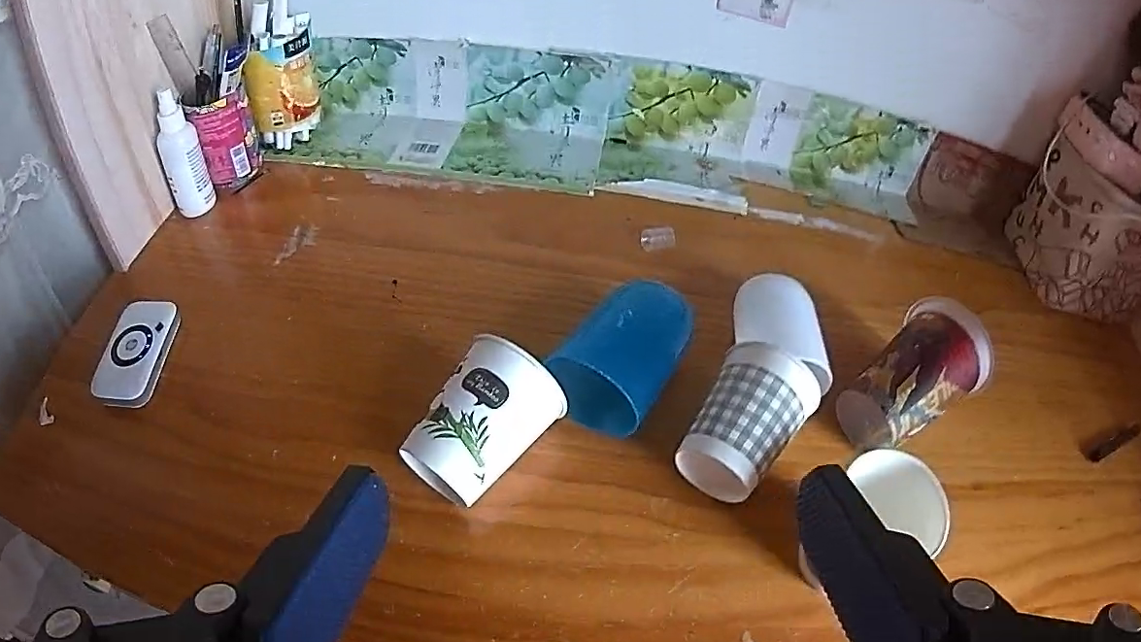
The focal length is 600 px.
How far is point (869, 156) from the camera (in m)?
0.600
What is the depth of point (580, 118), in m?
0.613
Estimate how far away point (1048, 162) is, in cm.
52.2
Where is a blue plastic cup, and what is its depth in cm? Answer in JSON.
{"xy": [621, 356], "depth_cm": 35.8}
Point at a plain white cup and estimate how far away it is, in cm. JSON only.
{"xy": [780, 318], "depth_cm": 39.6}
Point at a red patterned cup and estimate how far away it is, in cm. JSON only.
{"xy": [917, 370], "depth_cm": 36.3}
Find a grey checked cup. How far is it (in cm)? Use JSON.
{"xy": [743, 422], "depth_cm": 33.3}
